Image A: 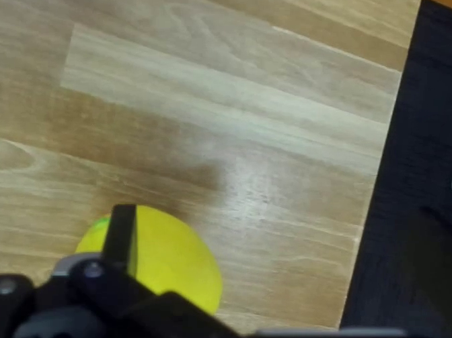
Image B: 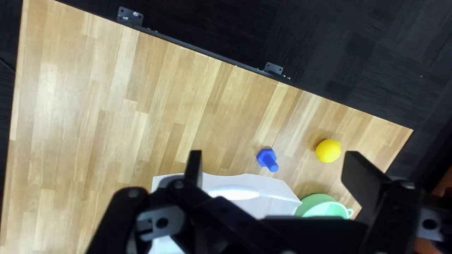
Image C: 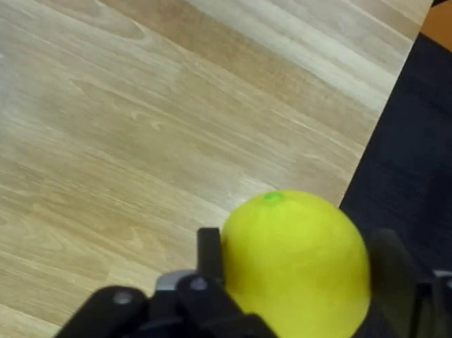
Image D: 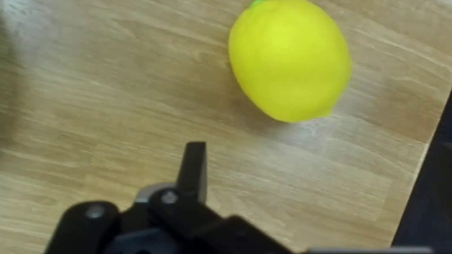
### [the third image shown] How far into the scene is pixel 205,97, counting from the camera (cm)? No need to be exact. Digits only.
31

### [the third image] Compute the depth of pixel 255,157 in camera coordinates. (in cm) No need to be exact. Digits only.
32

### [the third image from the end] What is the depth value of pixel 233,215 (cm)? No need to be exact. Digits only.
9

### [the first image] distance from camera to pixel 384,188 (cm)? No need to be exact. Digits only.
121

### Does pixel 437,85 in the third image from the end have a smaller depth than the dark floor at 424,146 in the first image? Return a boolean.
False

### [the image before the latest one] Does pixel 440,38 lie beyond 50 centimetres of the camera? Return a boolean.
True

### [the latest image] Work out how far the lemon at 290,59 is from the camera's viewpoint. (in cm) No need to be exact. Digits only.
17

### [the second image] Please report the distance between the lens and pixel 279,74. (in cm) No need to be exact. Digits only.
137

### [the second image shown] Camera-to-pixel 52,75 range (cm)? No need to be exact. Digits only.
47

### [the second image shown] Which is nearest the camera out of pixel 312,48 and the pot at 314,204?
pot at 314,204

